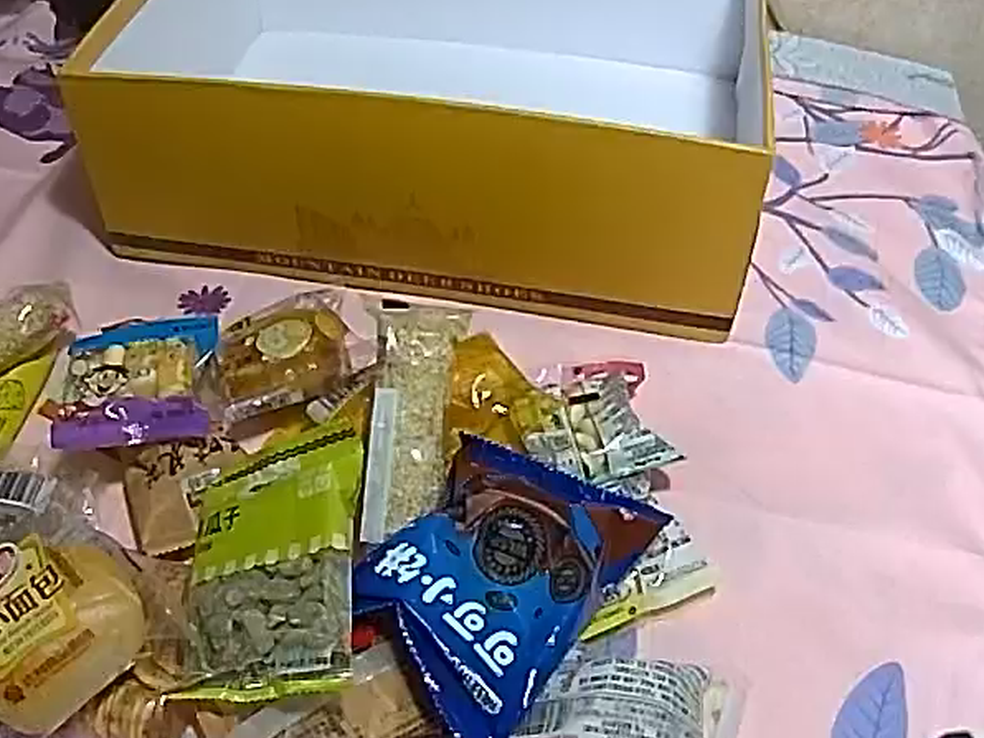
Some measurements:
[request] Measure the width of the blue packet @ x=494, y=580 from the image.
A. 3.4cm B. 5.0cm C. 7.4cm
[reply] C
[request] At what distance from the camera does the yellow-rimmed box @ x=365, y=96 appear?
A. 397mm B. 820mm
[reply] A
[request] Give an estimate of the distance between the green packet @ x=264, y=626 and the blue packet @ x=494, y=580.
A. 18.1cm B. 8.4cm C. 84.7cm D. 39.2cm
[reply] B
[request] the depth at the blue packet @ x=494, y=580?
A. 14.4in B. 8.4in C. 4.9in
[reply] A
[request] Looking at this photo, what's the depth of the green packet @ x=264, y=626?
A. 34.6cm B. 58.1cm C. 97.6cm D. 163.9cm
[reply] A
